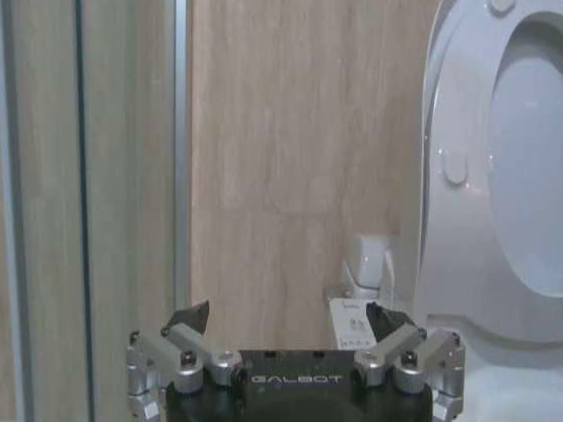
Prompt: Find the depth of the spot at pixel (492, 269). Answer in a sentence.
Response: The spot at pixel (492, 269) lies at roughly 458 mm from the camera.

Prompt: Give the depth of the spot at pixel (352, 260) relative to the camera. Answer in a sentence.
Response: From where the picture was taken, the spot at pixel (352, 260) is about 726 mm away.

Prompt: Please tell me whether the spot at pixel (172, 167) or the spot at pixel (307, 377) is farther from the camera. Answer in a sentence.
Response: Between the spot at pixel (172, 167) and the spot at pixel (307, 377), the more distant from the lens is the spot at pixel (172, 167).

